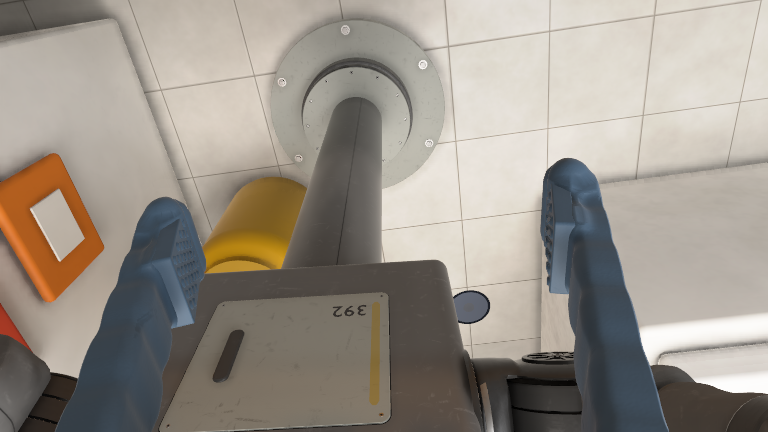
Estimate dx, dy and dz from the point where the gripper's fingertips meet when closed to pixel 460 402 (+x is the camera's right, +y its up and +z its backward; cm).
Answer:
(6.6, -14.5, -19.4)

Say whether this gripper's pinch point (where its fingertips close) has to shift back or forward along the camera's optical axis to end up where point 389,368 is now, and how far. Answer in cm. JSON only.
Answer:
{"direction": "forward", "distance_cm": 22.9}

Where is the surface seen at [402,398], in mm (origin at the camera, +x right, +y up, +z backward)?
(15, -145, -378)

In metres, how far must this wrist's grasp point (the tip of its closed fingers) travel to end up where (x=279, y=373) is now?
0.28

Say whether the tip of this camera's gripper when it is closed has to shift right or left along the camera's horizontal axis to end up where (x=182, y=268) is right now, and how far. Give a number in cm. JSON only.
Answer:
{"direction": "left", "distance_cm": 5.7}

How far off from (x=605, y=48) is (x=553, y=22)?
0.18 meters

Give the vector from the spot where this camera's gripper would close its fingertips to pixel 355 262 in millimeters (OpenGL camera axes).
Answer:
(-32, -62, -457)

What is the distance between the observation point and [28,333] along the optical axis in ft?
3.09

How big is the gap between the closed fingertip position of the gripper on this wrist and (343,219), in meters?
0.55

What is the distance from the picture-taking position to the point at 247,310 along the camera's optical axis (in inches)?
19.22

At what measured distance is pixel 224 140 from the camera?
61.69 inches

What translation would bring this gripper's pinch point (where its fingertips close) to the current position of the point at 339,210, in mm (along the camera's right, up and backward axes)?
(-63, 8, -565)

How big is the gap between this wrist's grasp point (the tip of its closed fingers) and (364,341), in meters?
0.28

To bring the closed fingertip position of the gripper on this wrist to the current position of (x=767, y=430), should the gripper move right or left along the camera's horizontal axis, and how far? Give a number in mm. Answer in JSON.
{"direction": "right", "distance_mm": 211}

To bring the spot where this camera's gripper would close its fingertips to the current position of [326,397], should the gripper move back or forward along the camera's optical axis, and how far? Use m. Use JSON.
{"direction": "forward", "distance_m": 0.206}

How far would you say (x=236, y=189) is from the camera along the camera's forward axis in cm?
165.0

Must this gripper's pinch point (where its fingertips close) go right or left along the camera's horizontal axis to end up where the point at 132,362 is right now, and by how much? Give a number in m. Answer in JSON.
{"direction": "left", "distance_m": 0.050}

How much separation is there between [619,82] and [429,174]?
25.76 inches

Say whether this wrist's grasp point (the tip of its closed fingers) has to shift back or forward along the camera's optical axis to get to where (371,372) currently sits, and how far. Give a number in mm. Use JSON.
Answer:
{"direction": "forward", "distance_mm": 225}

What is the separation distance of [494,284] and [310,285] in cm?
143.0
